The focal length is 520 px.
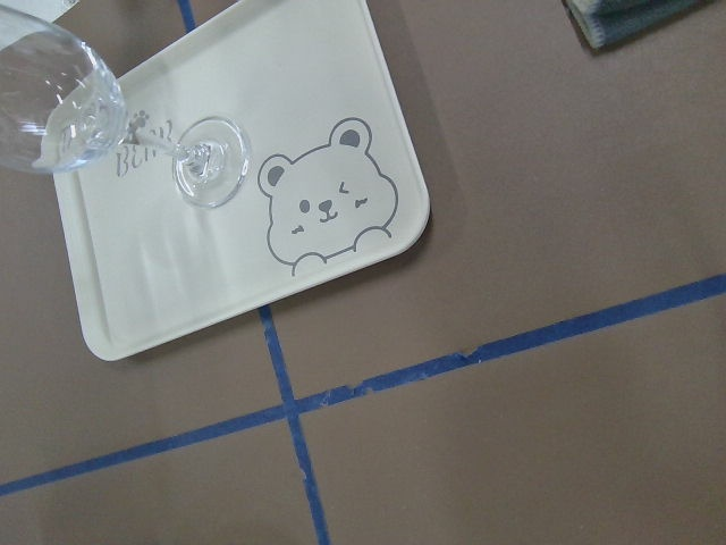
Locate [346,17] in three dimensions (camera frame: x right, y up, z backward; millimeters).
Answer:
(-12, 177, -367)

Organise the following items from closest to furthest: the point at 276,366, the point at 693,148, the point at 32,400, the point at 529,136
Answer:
the point at 693,148, the point at 529,136, the point at 276,366, the point at 32,400

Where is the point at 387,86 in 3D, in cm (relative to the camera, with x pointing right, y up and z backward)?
(1.5, 12.2, -34.8)

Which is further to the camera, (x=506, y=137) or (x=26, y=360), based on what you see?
(x=26, y=360)

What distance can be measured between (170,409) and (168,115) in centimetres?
23.5

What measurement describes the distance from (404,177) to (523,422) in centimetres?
16.7

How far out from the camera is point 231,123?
15.74 inches

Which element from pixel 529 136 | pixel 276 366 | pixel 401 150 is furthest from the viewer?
pixel 276 366

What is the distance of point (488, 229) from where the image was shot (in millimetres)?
321

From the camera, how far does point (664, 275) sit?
28.2 cm

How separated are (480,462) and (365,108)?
239 mm

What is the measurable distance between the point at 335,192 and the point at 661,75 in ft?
0.675

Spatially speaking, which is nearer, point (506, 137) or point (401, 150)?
point (506, 137)

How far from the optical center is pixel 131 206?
1.433 ft

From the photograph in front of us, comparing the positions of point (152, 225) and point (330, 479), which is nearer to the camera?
point (330, 479)

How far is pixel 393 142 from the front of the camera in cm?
34.7

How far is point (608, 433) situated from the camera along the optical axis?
0.946 ft

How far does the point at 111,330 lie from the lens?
0.435m

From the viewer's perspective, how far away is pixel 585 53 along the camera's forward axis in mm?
305

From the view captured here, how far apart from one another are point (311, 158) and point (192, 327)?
6.07 inches

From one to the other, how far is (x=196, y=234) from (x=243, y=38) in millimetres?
155

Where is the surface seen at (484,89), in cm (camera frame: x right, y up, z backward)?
(7.5, 11.3, -32.7)

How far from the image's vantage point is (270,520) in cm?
36.8
